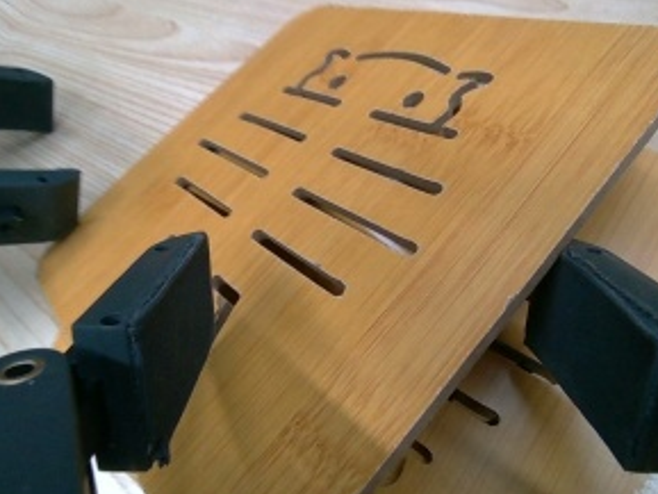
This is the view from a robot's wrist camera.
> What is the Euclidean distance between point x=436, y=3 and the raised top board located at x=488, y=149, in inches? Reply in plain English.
4.6 inches
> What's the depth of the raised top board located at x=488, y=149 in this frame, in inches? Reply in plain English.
About 3.9 inches.
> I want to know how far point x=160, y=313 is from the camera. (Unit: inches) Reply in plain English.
Somewhere near 2.9 inches.
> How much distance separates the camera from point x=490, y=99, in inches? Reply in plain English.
It's roughly 4.2 inches from the lens.
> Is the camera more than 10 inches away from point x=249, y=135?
no
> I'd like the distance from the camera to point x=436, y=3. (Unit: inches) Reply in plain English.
It's about 7.4 inches away.
